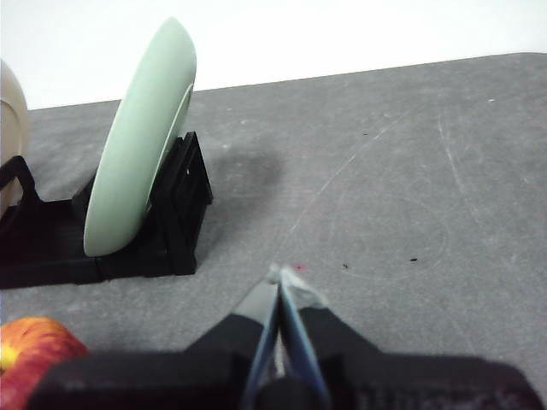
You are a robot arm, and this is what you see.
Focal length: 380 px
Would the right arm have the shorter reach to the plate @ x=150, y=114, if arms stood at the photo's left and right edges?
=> No.
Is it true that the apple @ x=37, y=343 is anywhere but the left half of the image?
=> No.
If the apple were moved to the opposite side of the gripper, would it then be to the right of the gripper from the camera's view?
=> Yes.
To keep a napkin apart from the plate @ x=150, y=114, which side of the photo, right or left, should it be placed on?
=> Right.
